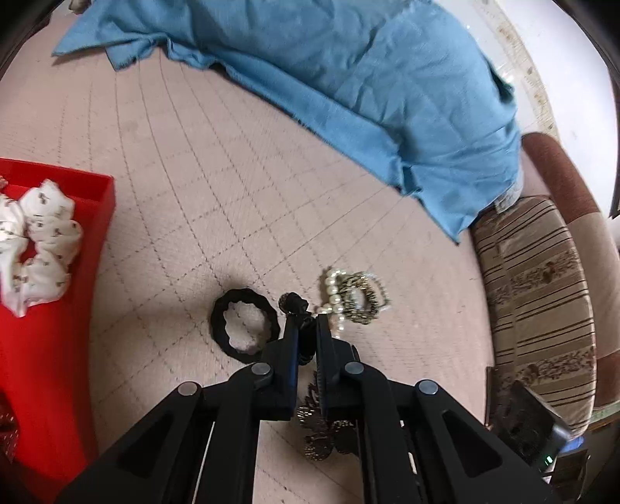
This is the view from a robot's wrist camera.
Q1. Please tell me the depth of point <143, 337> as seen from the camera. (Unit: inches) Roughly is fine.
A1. I'd estimate 5 in.

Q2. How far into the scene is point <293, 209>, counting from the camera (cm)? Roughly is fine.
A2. Approximately 24 cm.

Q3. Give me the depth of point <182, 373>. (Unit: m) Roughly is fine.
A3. It's about 0.13 m away.

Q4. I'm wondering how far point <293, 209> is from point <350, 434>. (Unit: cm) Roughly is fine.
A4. Looks like 21 cm.

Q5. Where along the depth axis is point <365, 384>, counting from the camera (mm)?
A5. Somewhere near 69 mm.

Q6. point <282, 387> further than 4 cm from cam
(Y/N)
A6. Y.

